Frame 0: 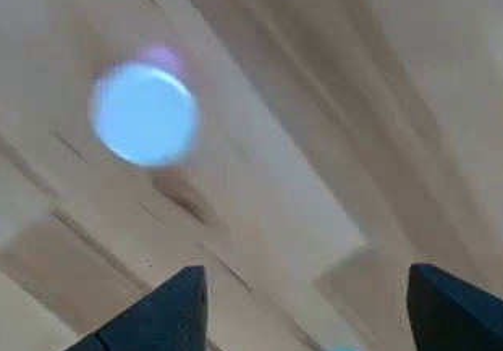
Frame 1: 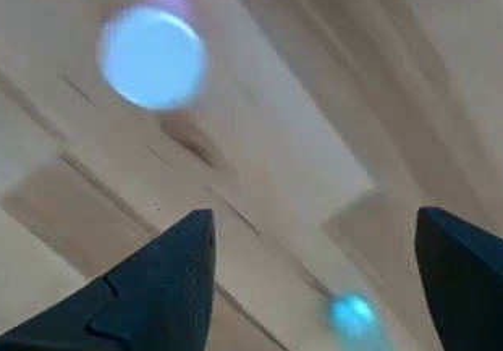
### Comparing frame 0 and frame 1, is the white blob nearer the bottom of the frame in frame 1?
no

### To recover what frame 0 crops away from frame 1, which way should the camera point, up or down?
down

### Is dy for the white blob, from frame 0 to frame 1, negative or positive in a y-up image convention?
positive

